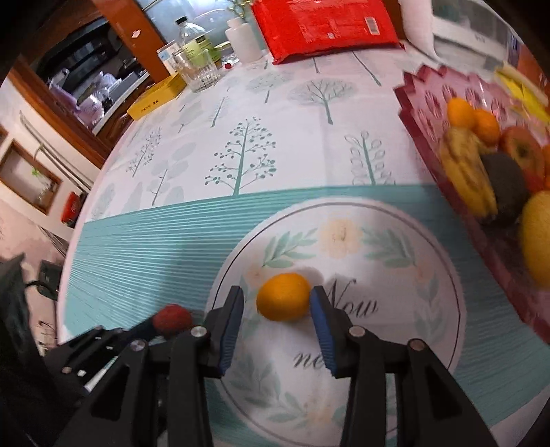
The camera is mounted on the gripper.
> If I'm looking through this camera, how far away is pixel (196, 100)?
(a) 34.2cm (b) 18.8cm
(a) 34.2cm
> what depth is pixel (139, 205) at
(a) 13.3cm (b) 89.7cm (c) 47.5cm (d) 25.2cm
(d) 25.2cm
> In this picture, how far from the camera is pixel (140, 300)?
(a) 2.2cm (b) 9.1cm (c) 18.8cm (d) 4.4cm
(c) 18.8cm
> How do pixel (356, 330) and pixel (362, 183) compare, which is closer to the camera?
(a) pixel (362, 183) (b) pixel (356, 330)
(b) pixel (356, 330)
> Checking: how far is pixel (293, 263) from my camera right now?
(a) 15.7cm (b) 31.6cm
(a) 15.7cm
